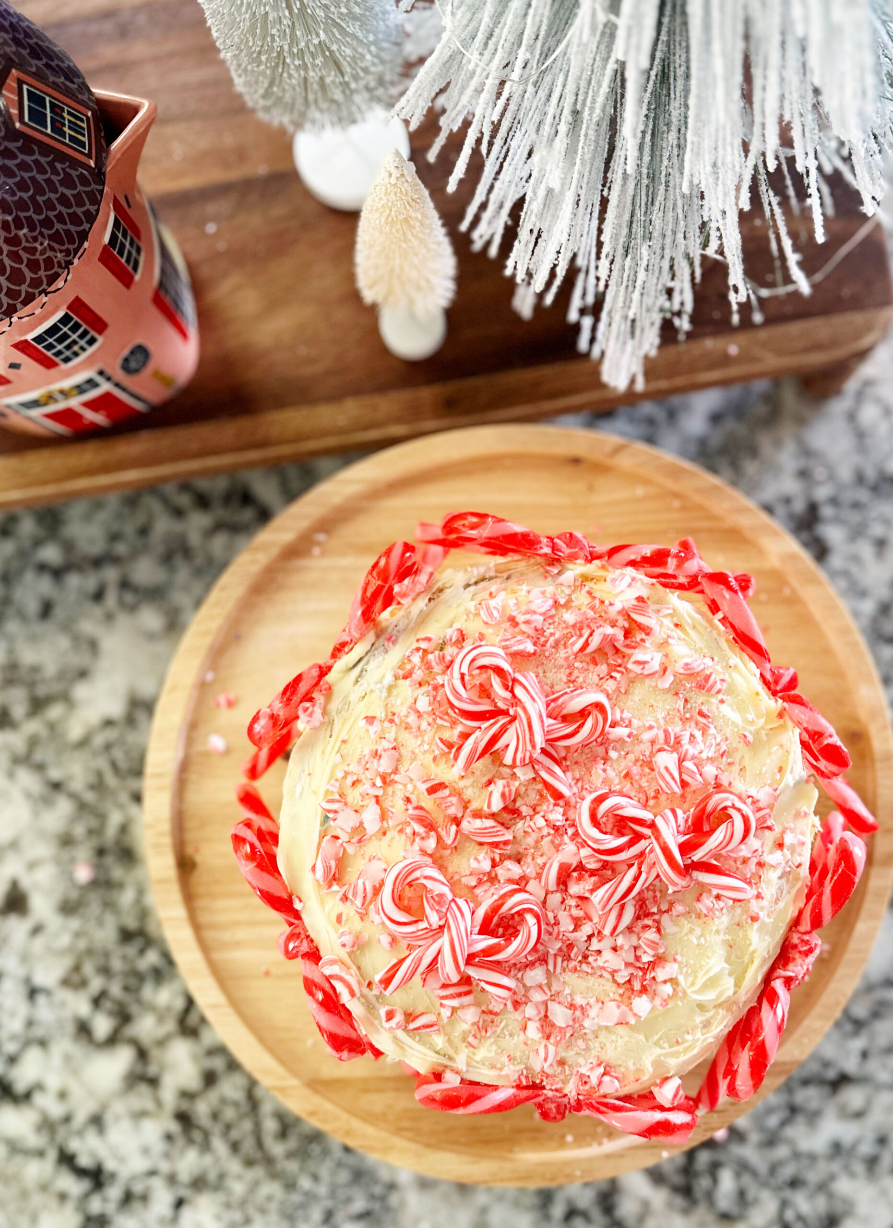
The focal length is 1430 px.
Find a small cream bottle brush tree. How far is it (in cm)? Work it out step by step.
Position in the image: (404, 261)
Edge pixels: (392, 152), (417, 359)
Apparent size = √((417 - 392)² + (359 - 152)²) = 209 px
Physical size ≈ 7.6 cm
Depth = focal length · physical size / apparent size = 1430 · 7.6 / 209 = 52.0 cm
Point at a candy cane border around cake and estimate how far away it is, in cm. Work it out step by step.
Position in the image: (782, 684)
Edge pixels: (355, 601), (778, 1047)
Apparent size = √((778 - 355)² + (1047 - 601)²) = 615 px
Physical size ≈ 21.9 cm
Depth = focal length · physical size / apparent size = 1430 · 21.9 / 615 = 50.9 cm
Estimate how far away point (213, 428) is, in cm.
60.8
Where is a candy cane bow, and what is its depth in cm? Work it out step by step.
Position in the image: (661, 849)
Edge pixels: (584, 860), (752, 834)
Apparent size = √((752 - 584)² + (860 - 834)²) = 170 px
Physical size ≈ 5.6 cm
Depth = focal length · physical size / apparent size = 1430 · 5.6 / 170 = 47.1 cm
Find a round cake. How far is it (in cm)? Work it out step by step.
Position in the image: (552, 827)
Edge pixels: (370, 571), (743, 1097)
Apparent size = √((743 - 370)² + (1097 - 571)²) = 645 px
Physical size ≈ 22.1 cm
Depth = focal length · physical size / apparent size = 1430 · 22.1 / 645 = 49.0 cm
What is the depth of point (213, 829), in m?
0.595
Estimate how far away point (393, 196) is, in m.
0.483
